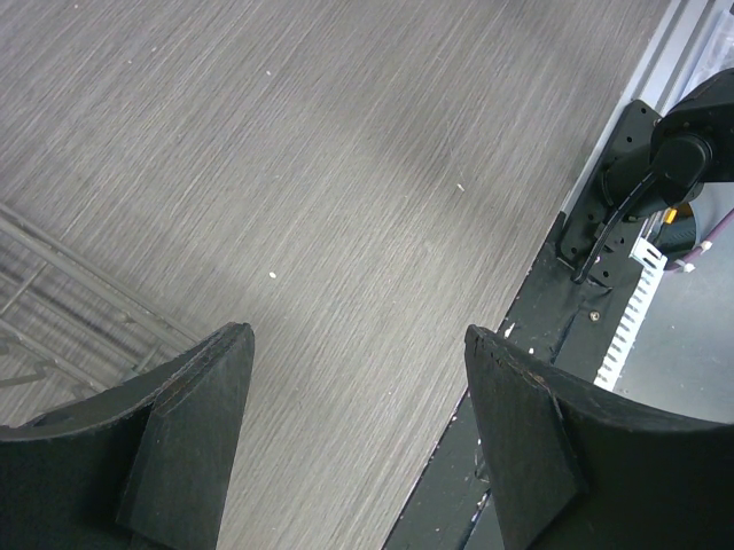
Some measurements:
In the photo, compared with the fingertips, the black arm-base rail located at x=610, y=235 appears higher.
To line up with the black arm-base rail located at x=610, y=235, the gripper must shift right.
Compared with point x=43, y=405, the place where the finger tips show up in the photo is higher.
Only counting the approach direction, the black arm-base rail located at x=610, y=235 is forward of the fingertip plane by 22 cm.
